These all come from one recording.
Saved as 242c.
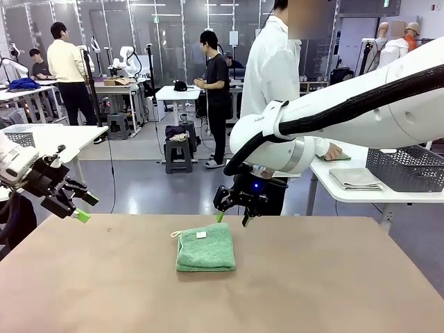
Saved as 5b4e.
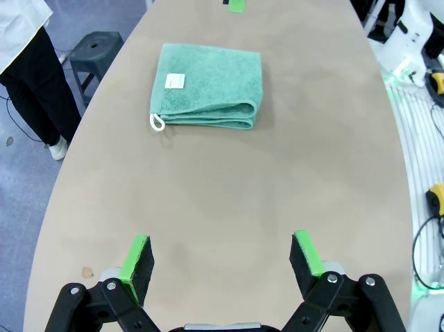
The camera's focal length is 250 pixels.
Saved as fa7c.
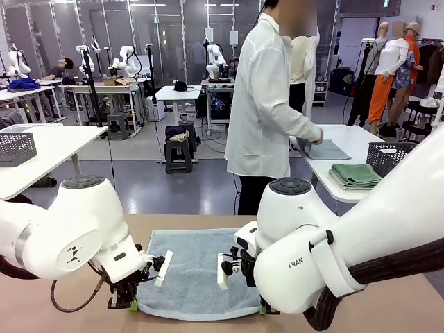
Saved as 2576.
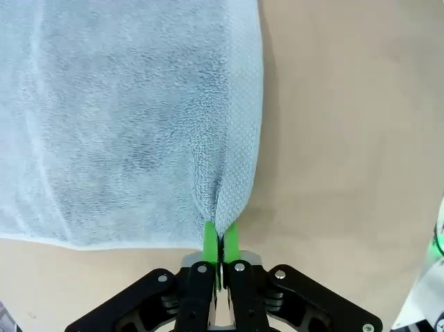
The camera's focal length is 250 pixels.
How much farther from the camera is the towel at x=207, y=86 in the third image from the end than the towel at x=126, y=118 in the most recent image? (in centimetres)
25.4 centimeters.
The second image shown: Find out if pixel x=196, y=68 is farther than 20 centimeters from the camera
Yep.
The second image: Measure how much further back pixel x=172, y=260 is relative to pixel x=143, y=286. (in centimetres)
20.8 centimeters.
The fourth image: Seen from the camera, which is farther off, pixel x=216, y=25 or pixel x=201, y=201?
Pixel x=201, y=201.
